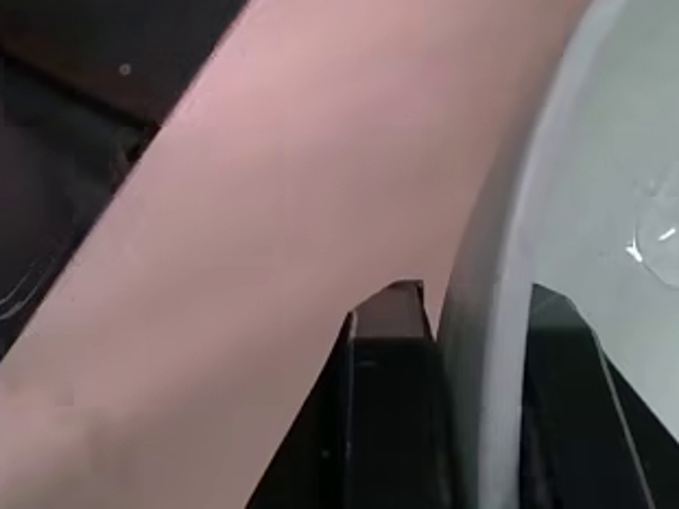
(1) Which is the closer of the two, the point at (603, 287) or the point at (361, 359)?
Solution: The closer one is the point at (361, 359).
(2) Judging from the image, how far is the point at (592, 455) from the point at (389, 462)? Report lengths in mm.
Solution: Just about 15 mm.
(3) In three-dimensional space, how far apart are the point at (361, 359) and the point at (16, 379)? Report lengths in mm.
Solution: Best guess: 173 mm.
(4) Guess how far the point at (223, 79) is from the lens. Report lengths in mm.
Solution: Roughly 268 mm.
